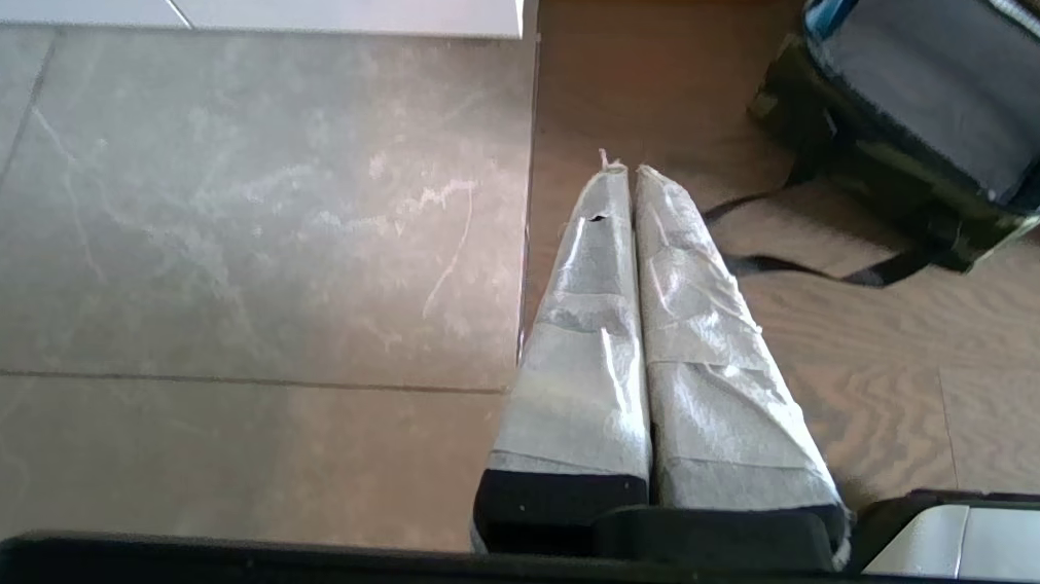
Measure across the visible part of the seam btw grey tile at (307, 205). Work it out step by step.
Actual size ~ 61.5 cm
Endpoints: (0, 193), (525, 215)
Size in the image = sqrt((525 - 0)**2 + (215 - 193)**2) = 525 px
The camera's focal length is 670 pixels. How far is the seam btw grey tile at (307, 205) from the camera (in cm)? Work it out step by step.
Depth = focal length * actual size / size in the image = 670 * 61.5 / 525 = 78.5 cm
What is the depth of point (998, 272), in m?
0.739
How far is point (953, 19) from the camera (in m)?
0.719
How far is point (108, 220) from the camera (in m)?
0.746
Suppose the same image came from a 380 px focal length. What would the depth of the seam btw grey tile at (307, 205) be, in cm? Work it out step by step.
Depth = focal length * actual size / size in the image = 380 * 61.5 / 525 = 44.5 cm
